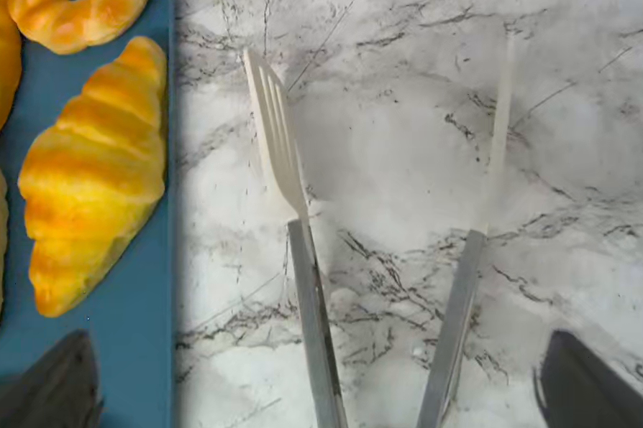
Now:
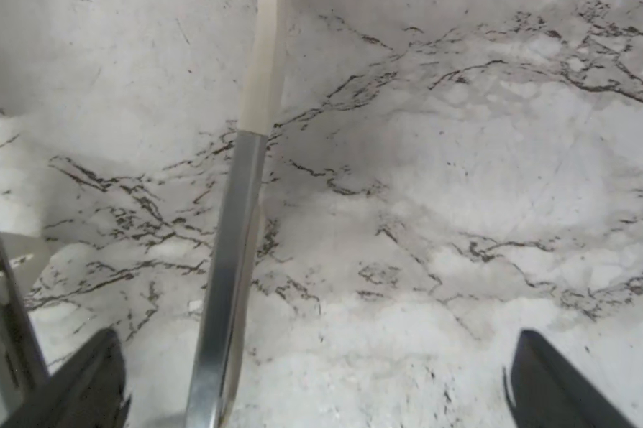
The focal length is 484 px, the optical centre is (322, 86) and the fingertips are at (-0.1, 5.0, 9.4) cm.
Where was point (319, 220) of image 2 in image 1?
[511, 314]
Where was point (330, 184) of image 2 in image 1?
[521, 289]
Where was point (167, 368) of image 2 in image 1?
[394, 390]
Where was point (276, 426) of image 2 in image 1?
out of view
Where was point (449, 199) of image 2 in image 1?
[619, 324]
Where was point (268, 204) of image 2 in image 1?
[476, 292]
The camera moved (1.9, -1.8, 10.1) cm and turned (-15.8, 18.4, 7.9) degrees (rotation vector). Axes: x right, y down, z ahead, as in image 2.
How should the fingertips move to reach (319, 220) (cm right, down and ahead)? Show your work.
Same point in image 1: (511, 314)
Lens distortion: small, but non-square pixels can throw off triangulation
Estimated depth: about 16.5 cm
Right of the camera: about -0.1 cm
Down from the camera: about 4.3 cm
From the fingertips = (right, down, depth) - fingertips = (-0.1, 4.3, 16.5) - (-0.1, 5.0, 9.4) = (0.0, -0.7, 7.1) cm
Is that point where the fingertips would close? no
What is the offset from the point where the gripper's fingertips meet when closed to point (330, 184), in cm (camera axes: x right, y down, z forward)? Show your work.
Same point in image 1: (521, 289)
Lens distortion: small, but non-square pixels can throw off triangulation
Estimated depth: about 16.7 cm
Right of the camera: about 0.3 cm
Down from the camera: about 3.2 cm
From the fingertips = (right, down, depth) - fingertips = (0.3, 3.2, 16.7) - (-0.1, 5.0, 9.4) = (0.4, -1.8, 7.3) cm
Is that point where the fingertips would close? no
